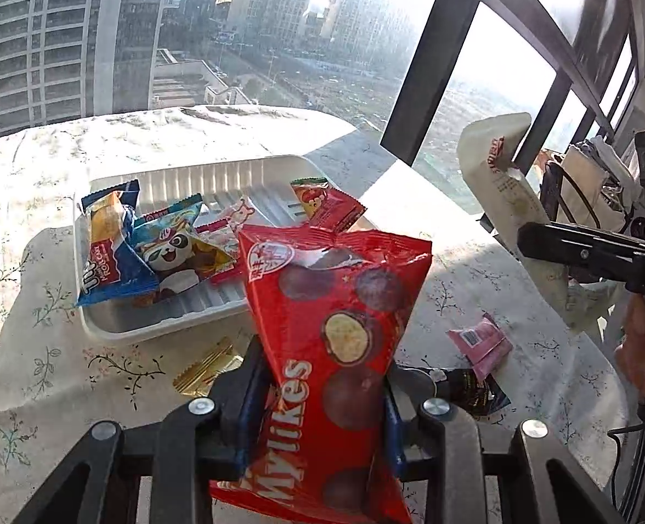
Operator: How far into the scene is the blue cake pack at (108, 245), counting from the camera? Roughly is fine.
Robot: Approximately 20 centimetres
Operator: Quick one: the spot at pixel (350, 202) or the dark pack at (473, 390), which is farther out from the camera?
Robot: The spot at pixel (350, 202)
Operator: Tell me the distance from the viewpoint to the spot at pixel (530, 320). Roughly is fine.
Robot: Approximately 35 centimetres
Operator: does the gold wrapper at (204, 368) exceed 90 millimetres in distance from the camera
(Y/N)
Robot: Y
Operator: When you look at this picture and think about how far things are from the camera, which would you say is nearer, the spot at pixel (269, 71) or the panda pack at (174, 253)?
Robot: The panda pack at (174, 253)
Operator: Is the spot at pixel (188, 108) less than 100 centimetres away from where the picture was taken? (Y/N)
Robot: Y
